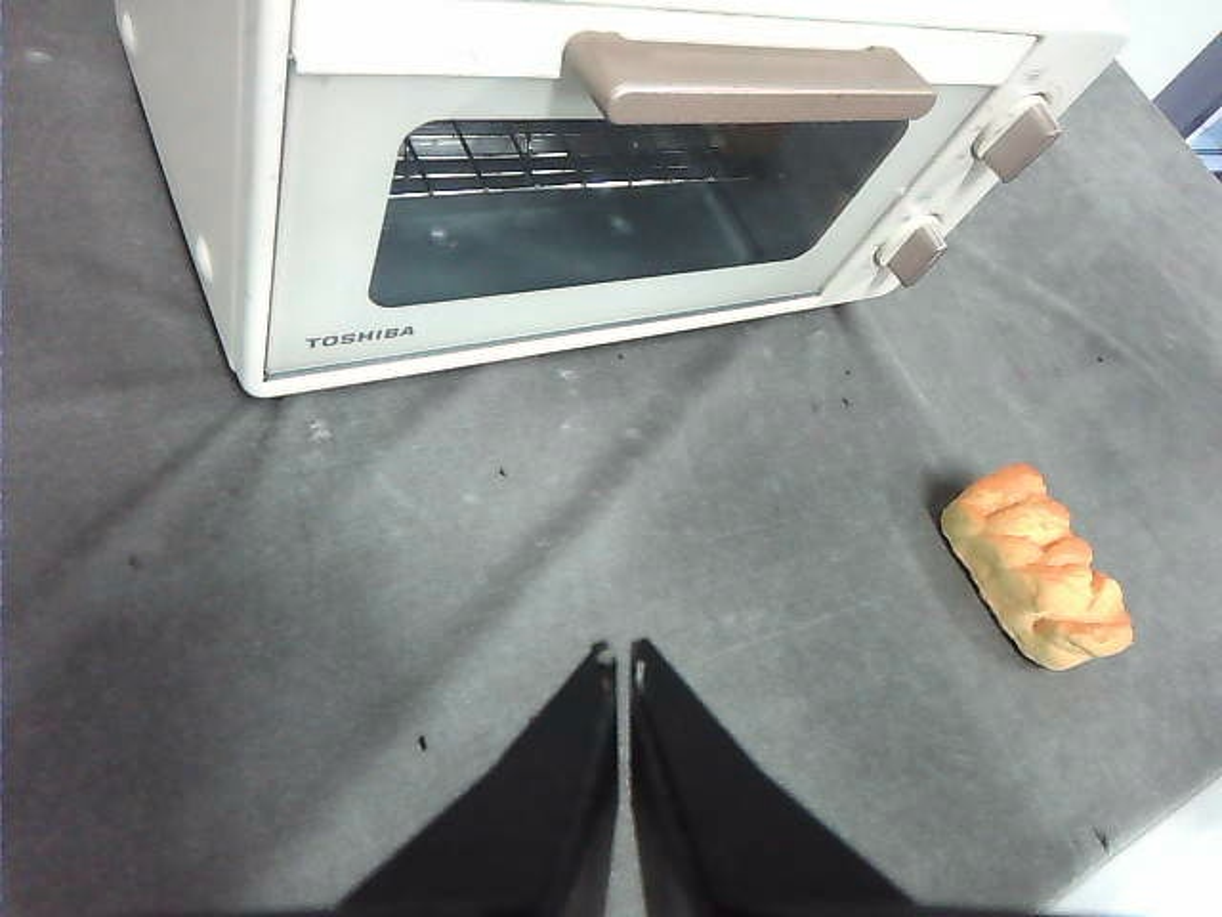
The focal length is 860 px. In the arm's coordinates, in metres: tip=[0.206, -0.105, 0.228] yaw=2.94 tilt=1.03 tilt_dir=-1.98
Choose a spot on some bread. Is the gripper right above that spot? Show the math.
Bread: pixel (1035, 566)
Where the gripper would land: (420, 893)
Gap right in the picture: about 0.273 m
Gap up in the picture: about 0.155 m
Picture right, in the arm's axes = (cos(yaw), sin(yaw)) = (cos(2.94), sin(2.94)) = (-0.980, 0.200)
Picture up, in the arm's axes = (-sin(yaw), cos(yaw)) = (-0.200, -0.980)
Move = gap right * picture right + gap up * picture up = 0.273 * (-0.980, 0.200) + 0.155 * (-0.200, -0.980) = (-0.299, -0.097) m
New position = tip + move = (0.206, -0.105) + (-0.299, -0.097) = (-0.093, -0.202) m
Distance to move = sqrt((-0.299)^2 + (-0.097)^2) = 0.314 m
Lined up (within 0.02 m)? 0.314 >= 0.02, so no
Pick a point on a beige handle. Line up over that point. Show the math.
Beige handle: pixel (755, 81)
Where the gripper would land: (420, 893)
Gap right in the picture: about 0.044 m
Gap up in the picture: about 0.190 m
Picture right, in the arm's axes = (cos(yaw), sin(yaw)) = (cos(2.94), sin(2.94)) = (-0.980, 0.200)
Picture up, in the arm's axes = (-sin(yaw), cos(yaw)) = (-0.200, -0.980)
Move = gap right * picture right + gap up * picture up = 0.044 * (-0.980, 0.200) + 0.190 * (-0.200, -0.980) = (-0.081, -0.177) m
New position = tip + move = (0.206, -0.105) + (-0.081, -0.177) = (0.125, -0.282) m
Distance to move = sqrt((-0.081)^2 + (-0.177)^2) = 0.195 m
Lined up before moving (within 0.02 m)? 0.195 >= 0.02, so no
